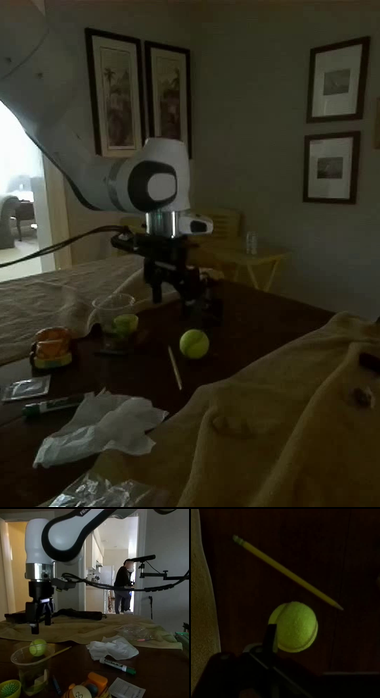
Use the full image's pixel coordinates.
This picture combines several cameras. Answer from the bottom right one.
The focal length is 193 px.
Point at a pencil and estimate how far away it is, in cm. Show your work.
Pixel: (287, 573)
Endpoints: (232, 536), (343, 610)
Size in pixels = √((343 - 232)² + (610 - 536)²) = 133 px
Actual size ≈ 17.9 cm
Depth = focal length · actual size / size in pixels = 193 · 17.9 / 133 = 26.0 cm
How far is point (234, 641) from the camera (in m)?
0.300
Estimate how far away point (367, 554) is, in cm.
25.2
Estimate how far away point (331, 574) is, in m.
0.261
